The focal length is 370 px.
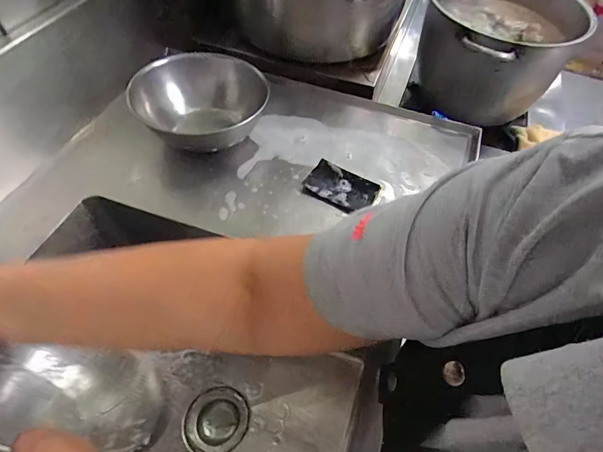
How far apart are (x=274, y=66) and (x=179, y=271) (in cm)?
63.0

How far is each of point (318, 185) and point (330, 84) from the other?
0.899 ft

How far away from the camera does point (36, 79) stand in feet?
2.17

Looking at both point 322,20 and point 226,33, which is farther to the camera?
point 226,33

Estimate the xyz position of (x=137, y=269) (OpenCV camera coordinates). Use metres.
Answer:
(-0.127, 0.034, 0.296)

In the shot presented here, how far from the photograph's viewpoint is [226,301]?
294 millimetres

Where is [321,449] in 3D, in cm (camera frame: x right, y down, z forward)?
(3.8, 40.6, 66.5)

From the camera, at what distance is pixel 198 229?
22.10 inches

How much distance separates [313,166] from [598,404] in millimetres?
549

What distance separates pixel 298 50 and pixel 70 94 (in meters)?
0.45

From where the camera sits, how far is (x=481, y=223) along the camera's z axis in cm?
17.4

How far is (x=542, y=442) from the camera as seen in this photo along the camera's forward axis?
12.4 centimetres

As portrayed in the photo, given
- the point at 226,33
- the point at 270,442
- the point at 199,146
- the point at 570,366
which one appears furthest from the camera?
the point at 226,33

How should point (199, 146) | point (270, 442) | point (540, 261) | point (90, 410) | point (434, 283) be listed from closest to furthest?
point (540, 261)
point (434, 283)
point (90, 410)
point (199, 146)
point (270, 442)

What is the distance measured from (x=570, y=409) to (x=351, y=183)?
511 mm

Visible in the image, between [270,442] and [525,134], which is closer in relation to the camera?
[270,442]

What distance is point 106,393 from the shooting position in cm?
50.4

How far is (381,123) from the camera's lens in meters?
0.71

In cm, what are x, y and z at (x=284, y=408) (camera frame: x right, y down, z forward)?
(-3.2, 34.8, 70.4)

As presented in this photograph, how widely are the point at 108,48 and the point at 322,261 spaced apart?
2.236ft

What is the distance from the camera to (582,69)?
212.1 cm

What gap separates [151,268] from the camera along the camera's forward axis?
0.972ft

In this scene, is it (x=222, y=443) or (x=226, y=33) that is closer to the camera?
(x=222, y=443)
